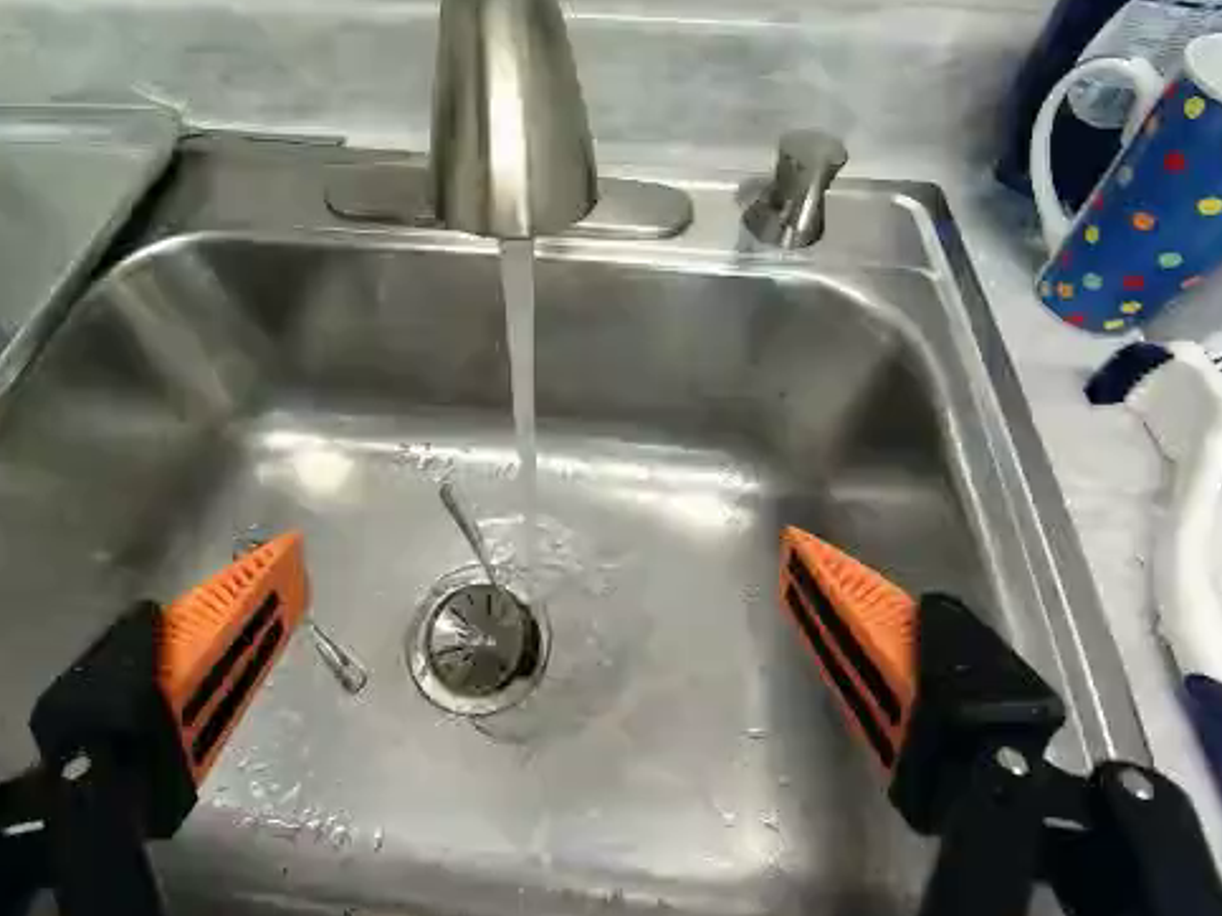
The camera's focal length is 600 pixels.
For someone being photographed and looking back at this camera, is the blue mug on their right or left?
Left
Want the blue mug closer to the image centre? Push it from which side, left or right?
Right
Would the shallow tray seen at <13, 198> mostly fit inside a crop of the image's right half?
No
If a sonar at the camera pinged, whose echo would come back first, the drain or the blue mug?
The blue mug
